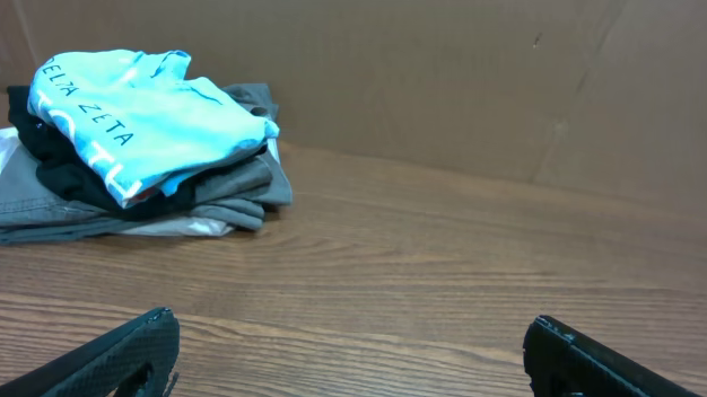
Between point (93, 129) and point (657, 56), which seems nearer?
point (93, 129)

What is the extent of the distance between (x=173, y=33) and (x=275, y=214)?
314 mm

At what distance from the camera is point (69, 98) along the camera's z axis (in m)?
0.322

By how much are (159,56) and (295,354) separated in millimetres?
370

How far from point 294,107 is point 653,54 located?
1.779ft

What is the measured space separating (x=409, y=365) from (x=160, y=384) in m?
0.230

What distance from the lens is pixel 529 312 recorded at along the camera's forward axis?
358 millimetres

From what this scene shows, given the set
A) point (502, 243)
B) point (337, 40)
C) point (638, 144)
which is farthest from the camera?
point (638, 144)

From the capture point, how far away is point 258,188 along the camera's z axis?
0.380 metres

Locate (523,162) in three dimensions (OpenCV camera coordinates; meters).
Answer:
(0.293, -0.061, 0.629)

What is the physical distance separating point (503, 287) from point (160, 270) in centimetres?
33.5

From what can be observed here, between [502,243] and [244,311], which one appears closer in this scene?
[244,311]

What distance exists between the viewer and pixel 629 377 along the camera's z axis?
6.2cm

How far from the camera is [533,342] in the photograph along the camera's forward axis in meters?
0.092

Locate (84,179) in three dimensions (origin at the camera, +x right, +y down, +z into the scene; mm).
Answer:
(-227, -16, 308)

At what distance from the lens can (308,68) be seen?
0.541 meters

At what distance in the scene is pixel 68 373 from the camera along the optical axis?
61 mm

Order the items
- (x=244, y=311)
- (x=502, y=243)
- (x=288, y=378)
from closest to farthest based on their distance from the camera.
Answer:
(x=288, y=378) < (x=244, y=311) < (x=502, y=243)

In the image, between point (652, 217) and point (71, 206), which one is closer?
point (71, 206)

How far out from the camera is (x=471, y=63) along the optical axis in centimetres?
53.9

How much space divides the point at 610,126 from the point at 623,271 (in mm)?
264

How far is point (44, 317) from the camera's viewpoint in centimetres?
25.8

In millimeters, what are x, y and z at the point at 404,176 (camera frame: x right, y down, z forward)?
(80, -34, 574)
